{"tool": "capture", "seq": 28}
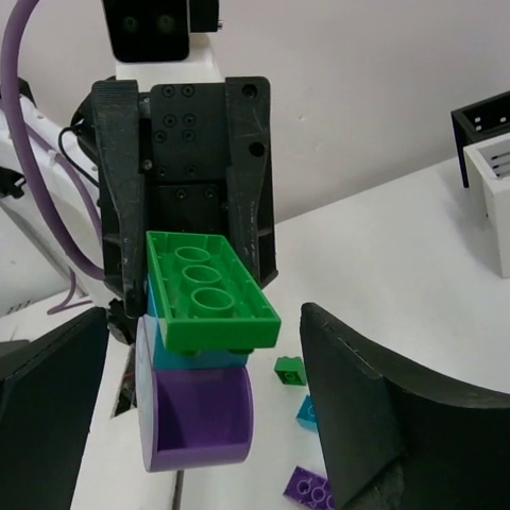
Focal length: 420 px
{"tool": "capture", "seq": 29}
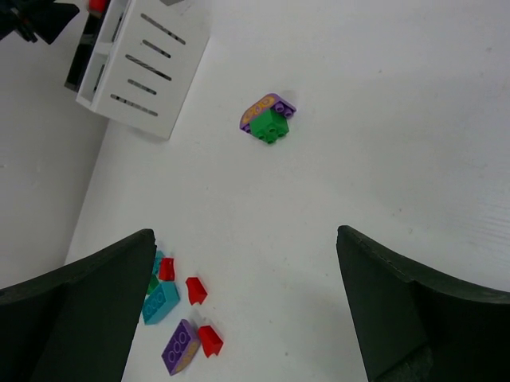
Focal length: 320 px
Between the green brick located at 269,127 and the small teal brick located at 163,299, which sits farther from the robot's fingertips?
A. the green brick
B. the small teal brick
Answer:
B.
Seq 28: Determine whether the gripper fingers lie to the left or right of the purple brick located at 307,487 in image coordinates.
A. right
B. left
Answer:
B.
